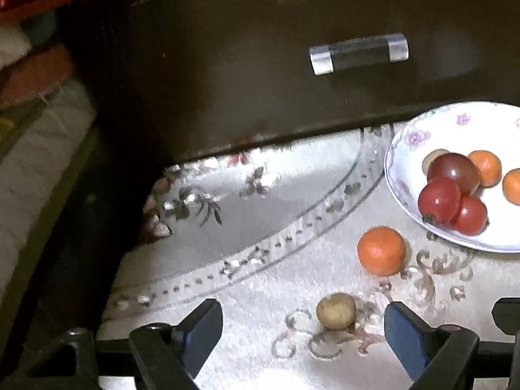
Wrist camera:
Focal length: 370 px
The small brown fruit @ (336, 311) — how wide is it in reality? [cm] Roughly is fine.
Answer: 3 centimeters
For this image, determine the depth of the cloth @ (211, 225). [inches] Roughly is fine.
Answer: 13 inches
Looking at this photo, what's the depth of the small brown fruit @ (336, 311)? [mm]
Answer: 225 millimeters
